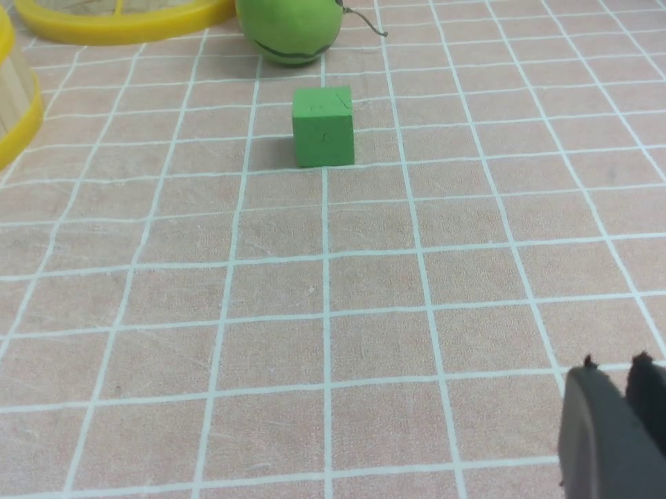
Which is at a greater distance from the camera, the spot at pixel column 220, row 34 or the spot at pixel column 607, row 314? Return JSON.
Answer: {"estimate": "spot at pixel column 220, row 34"}
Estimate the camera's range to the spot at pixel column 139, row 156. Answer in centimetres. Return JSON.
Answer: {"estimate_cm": 41.3}
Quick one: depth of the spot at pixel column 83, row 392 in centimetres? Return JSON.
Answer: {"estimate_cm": 27.5}
